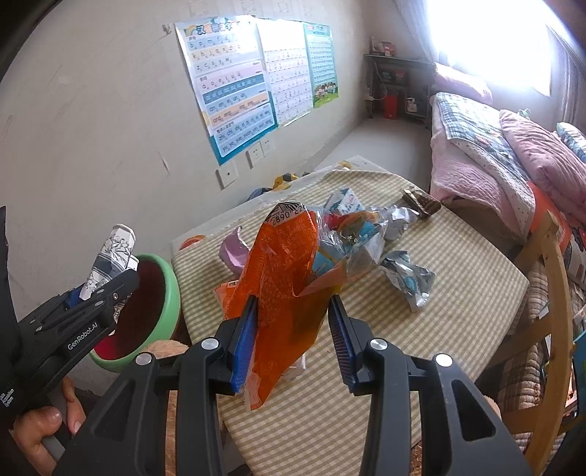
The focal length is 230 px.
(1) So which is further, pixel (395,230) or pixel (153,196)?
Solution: Pixel (153,196).
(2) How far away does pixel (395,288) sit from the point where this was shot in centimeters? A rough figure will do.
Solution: 30 centimetres.
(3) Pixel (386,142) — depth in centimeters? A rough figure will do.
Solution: 159 centimetres.
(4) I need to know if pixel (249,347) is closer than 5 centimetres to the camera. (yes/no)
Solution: No.
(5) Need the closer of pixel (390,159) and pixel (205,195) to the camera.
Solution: Pixel (205,195).
